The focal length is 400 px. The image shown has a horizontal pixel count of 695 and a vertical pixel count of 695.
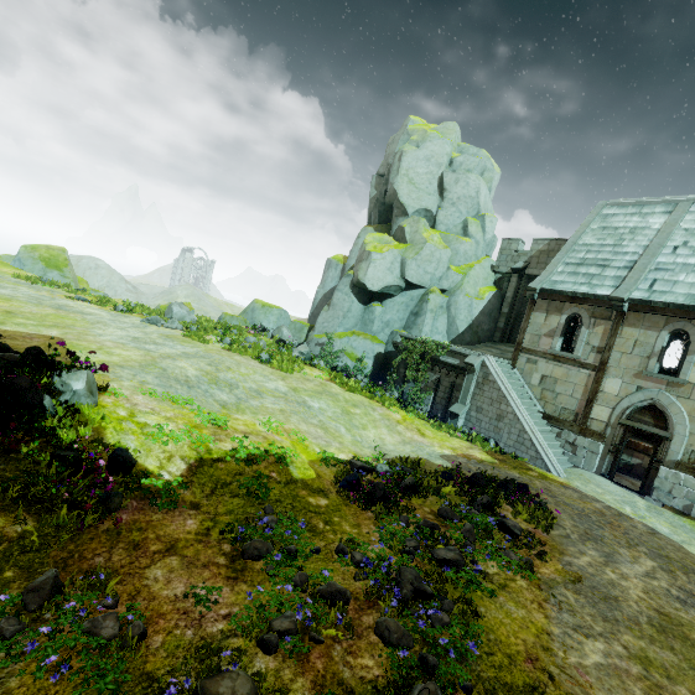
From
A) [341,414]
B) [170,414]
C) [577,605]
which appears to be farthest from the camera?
[341,414]

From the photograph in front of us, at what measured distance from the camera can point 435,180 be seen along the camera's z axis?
92.3ft

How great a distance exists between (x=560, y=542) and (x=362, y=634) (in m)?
6.75

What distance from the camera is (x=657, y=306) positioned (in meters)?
15.8

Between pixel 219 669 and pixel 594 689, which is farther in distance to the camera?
pixel 594 689

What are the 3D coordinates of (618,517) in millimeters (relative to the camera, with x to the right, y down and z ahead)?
(8734, 5474, 12408)

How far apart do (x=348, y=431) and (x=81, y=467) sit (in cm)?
884

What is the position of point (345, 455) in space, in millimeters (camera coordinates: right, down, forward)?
(-65, 3249, 11762)

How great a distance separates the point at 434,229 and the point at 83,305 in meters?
21.3

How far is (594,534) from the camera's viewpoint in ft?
34.5

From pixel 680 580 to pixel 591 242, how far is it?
16071 millimetres

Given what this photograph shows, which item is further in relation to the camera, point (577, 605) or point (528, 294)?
point (528, 294)

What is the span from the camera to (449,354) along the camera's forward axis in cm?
2010

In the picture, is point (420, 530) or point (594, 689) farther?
point (420, 530)

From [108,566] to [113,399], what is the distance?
3982mm

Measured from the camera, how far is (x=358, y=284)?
81.0ft

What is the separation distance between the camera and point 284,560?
6.18m

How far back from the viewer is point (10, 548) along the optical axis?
4.98 m

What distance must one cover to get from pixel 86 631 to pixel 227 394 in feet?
26.6

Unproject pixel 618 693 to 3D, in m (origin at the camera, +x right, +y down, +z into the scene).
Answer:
(3.77, 4.80, 5.25)

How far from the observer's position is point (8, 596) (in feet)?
14.2

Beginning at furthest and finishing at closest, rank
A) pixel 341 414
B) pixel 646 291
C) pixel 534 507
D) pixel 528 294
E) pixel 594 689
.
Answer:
1. pixel 528 294
2. pixel 646 291
3. pixel 341 414
4. pixel 534 507
5. pixel 594 689

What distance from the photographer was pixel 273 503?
771 cm
